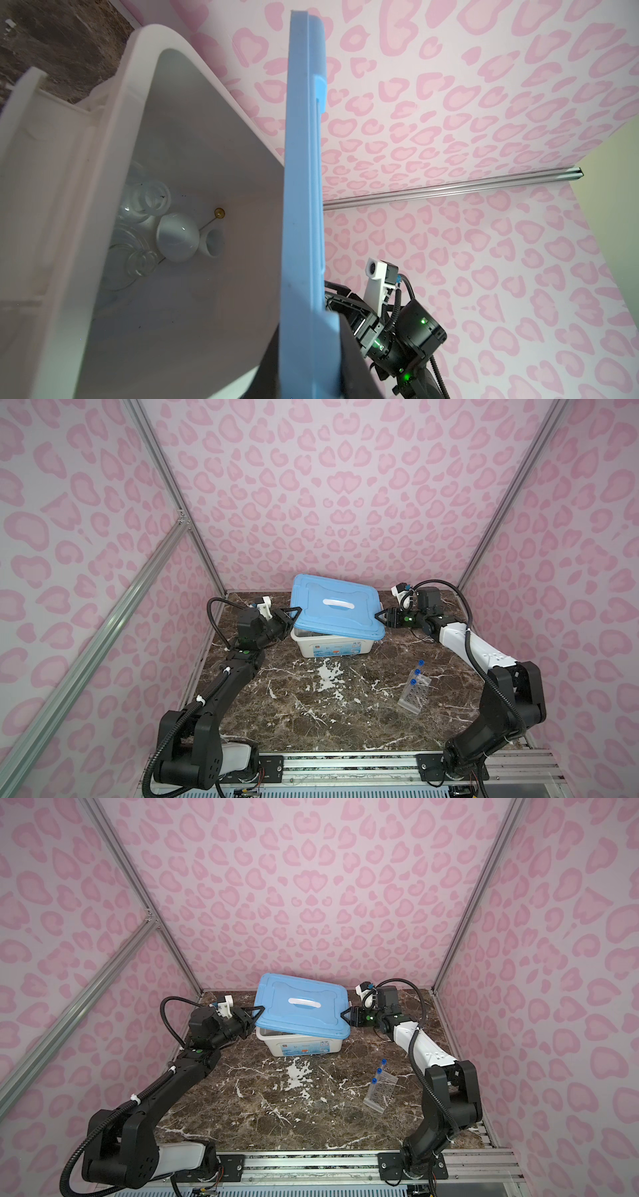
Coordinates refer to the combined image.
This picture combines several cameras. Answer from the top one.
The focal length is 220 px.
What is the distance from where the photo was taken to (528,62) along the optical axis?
1.405 feet

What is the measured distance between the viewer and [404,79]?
17.71 inches

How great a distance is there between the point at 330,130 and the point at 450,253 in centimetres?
58.6

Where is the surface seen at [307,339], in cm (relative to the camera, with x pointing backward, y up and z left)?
(-6.3, -3.7, 0.1)

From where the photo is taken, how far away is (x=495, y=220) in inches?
30.17

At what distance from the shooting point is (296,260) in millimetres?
71

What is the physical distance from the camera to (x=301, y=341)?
0.06 metres

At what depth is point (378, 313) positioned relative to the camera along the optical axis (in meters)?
0.36

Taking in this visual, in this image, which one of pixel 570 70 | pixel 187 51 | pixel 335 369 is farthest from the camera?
pixel 570 70

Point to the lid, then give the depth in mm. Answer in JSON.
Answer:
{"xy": [304, 173], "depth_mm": 79}

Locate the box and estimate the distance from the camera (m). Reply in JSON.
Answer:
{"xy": [114, 103], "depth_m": 0.117}

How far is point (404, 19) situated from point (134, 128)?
1.340ft

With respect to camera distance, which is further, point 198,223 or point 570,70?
point 570,70

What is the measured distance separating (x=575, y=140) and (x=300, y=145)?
0.93 m

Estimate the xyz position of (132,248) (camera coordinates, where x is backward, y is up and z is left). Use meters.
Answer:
(-0.272, -0.056, 0.217)

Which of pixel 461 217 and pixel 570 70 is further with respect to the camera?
pixel 461 217

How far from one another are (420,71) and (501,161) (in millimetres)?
491

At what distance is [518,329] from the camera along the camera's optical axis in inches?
25.95

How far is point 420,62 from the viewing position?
420mm
